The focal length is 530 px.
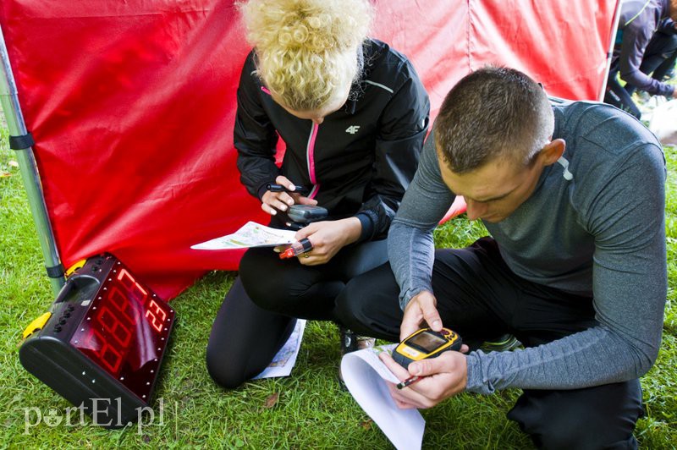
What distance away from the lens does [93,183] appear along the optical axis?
199 cm

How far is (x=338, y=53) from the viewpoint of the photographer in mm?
1447

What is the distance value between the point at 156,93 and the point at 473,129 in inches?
53.5

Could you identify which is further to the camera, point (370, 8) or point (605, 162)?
point (370, 8)

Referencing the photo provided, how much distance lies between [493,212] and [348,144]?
630 millimetres

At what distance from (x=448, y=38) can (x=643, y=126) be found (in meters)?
1.56

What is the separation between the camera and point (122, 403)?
1637mm

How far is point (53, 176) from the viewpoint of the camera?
189 centimetres

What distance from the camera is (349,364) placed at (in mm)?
1319

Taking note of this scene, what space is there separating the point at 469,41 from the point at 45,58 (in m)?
1.91

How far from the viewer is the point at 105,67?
6.14 ft

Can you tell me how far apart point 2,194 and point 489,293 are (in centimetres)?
276

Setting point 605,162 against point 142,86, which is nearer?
point 605,162

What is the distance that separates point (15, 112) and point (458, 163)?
1452mm

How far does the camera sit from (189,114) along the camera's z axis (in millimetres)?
2090

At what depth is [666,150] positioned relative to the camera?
3.65 m

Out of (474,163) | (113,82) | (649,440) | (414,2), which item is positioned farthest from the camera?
(414,2)

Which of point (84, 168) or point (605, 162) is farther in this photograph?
point (84, 168)

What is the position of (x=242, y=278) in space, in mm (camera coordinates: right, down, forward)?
(-329, 184, 1813)

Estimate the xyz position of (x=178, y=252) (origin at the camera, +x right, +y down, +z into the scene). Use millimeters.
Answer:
(-676, 116, 2240)

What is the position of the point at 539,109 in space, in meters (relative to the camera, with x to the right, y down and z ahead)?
(0.42, -0.24, 1.12)

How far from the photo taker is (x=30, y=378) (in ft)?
6.10

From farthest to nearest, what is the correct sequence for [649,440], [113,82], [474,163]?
[113,82] > [649,440] > [474,163]
